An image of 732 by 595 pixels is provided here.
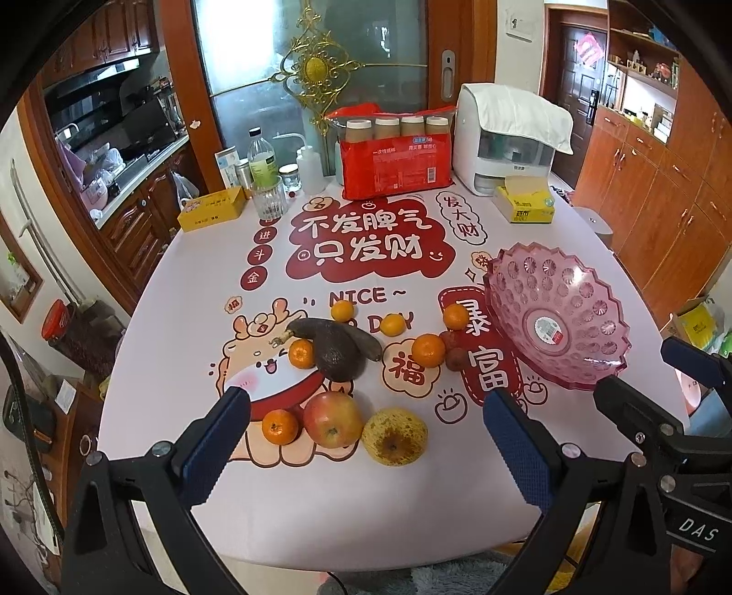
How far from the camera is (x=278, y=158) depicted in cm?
65.9

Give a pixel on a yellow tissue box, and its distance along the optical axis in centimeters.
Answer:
(526, 206), 53.0 centimeters

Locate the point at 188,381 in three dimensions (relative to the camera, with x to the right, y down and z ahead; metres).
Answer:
(-0.276, 0.111, 0.370)

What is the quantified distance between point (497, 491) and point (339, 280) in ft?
1.314

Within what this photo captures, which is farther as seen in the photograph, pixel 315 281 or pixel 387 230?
pixel 387 230

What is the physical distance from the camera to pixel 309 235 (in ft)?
1.857

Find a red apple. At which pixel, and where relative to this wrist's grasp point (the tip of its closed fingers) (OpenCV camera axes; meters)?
(333,419), offset (-0.032, 0.081, 0.151)

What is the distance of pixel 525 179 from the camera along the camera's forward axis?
1.754 ft

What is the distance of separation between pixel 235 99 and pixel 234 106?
0.076 ft

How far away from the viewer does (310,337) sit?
36.5 cm

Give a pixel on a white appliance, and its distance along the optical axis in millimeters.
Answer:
(508, 137), 503 millimeters

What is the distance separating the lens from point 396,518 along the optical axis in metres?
0.253

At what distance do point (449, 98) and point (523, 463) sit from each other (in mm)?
835

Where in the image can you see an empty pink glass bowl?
(556, 316)

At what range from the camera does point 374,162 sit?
564 millimetres

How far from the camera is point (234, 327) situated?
0.429m

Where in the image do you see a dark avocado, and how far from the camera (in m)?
[337, 350], 0.336 m

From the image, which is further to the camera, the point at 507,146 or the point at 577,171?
the point at 577,171

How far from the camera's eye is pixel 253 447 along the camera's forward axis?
311mm

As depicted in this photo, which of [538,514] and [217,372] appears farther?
[217,372]

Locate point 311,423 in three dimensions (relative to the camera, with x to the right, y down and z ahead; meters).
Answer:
(-0.057, 0.122, 0.284)

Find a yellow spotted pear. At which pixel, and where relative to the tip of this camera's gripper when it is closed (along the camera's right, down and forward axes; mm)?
(395, 436), offset (32, 93, 134)

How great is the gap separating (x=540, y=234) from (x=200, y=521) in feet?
2.707
